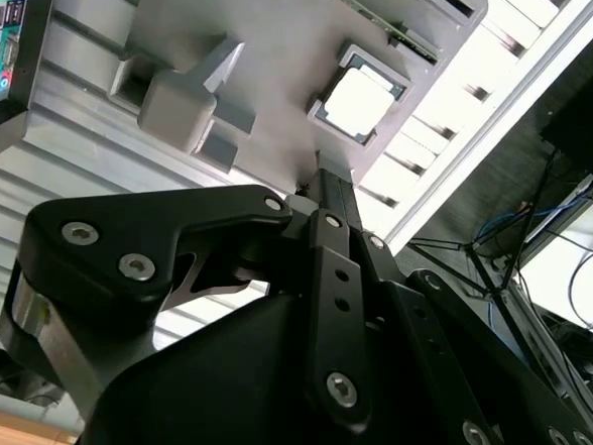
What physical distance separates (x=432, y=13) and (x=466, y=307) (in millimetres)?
247

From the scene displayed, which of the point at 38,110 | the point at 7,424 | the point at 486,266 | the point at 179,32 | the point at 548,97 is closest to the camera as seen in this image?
the point at 179,32

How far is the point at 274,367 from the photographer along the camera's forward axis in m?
0.070

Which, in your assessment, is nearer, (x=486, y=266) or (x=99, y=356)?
(x=99, y=356)

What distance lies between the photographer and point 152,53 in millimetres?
302

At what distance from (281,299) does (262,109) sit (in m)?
0.261

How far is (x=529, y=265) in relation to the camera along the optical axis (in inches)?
51.49

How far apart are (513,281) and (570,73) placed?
0.603 m

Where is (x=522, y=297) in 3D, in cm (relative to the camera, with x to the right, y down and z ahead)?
(62.2, 20.5, 108.7)

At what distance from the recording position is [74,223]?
0.076 m

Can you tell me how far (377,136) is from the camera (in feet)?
1.091

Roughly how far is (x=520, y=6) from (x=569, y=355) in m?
1.802

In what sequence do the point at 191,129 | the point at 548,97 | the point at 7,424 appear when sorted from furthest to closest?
the point at 548,97, the point at 7,424, the point at 191,129

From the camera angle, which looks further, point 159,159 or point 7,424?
point 7,424

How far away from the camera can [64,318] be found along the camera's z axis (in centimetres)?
7.0

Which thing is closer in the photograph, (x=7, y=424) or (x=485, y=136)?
(x=485, y=136)

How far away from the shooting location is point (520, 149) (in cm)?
122.9

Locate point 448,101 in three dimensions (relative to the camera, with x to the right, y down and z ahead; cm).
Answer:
(12.4, -9.9, 32.3)

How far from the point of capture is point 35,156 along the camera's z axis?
1.166 feet

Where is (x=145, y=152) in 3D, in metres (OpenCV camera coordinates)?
(-0.133, -0.061, 0.353)

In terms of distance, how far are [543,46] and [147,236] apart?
0.337m

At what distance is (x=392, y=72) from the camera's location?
293mm

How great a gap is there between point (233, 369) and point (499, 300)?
1165mm
